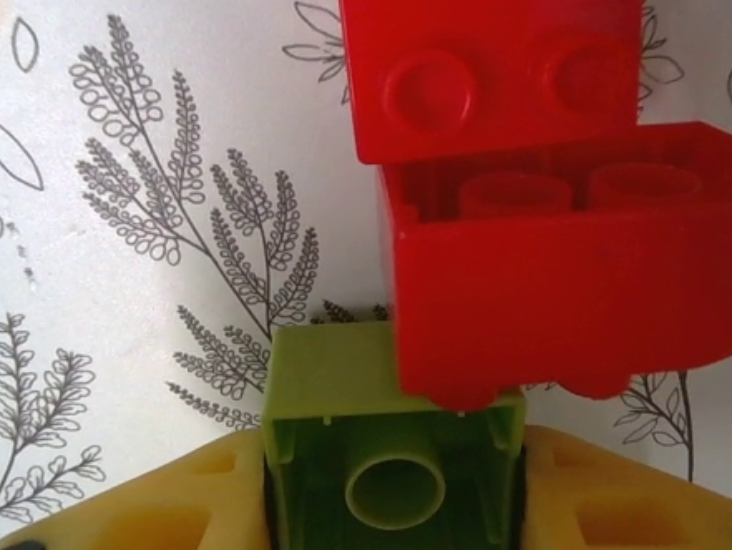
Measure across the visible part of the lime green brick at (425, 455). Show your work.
True span ≈ 3.2 cm
Opposite edges: (267, 462), (519, 451)
Apparent span = √((519 − 267)² + (462 − 451)²) = 252 px
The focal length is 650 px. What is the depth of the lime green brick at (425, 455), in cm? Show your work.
Depth = focal length × true span / apparent span = 650 × 3.2 / 252 = 8.3 cm
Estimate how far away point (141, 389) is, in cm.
10.2
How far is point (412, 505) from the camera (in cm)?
8.6
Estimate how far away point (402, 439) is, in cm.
8.4
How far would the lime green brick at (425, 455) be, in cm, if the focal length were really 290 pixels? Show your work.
Depth = focal length × true span / apparent span = 290 × 3.2 / 252 = 3.7 cm
